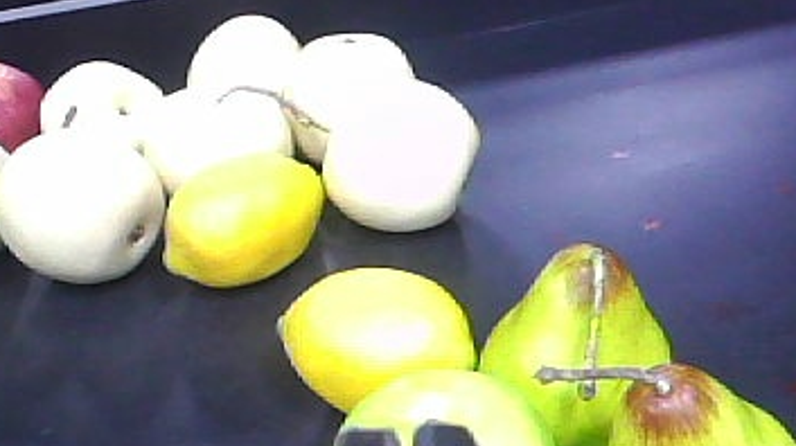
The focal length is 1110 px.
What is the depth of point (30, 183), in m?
0.577
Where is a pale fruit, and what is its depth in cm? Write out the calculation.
Pixel: (373, 323)
Opposite edges: (290, 359), (456, 301)
Size in the image = √((456 - 290)² + (359 - 301)²) = 176 px
Actual size ≈ 7.6 cm
Distance = focal length × actual size / size in the image = 1110 × 7.6 / 176 = 47.9 cm
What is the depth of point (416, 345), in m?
0.453
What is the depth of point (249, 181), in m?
0.573
